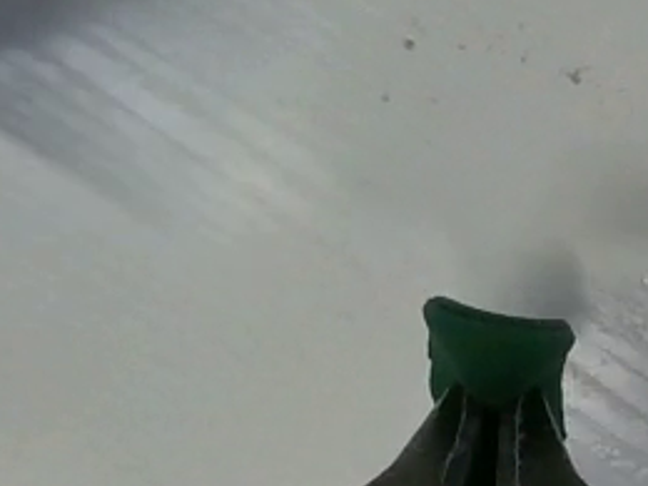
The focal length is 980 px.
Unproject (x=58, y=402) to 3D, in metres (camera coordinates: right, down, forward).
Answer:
(-0.053, 0.033, 0.213)

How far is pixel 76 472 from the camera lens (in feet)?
0.717

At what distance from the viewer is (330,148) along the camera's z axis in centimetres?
17.7

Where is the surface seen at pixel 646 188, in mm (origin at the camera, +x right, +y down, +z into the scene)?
(55, -10, 163)

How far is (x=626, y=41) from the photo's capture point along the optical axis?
155 mm

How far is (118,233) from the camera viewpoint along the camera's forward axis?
195 millimetres

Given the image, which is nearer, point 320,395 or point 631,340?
point 631,340

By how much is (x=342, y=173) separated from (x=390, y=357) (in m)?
0.037

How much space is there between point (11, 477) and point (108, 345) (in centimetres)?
4.3

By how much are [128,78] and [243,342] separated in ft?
0.174

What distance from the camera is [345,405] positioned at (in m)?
0.195

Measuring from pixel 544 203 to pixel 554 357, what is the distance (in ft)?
0.095

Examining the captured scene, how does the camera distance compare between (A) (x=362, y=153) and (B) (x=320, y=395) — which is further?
(B) (x=320, y=395)

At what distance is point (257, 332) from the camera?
194 mm

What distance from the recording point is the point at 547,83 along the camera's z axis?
162 mm

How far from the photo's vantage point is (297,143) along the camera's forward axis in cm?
17.8

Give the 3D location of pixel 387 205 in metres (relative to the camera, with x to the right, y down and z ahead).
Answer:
(0.012, -0.007, 0.178)

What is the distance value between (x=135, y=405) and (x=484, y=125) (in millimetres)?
93

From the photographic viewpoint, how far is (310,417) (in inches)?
7.80

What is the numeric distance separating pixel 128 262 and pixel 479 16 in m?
0.082
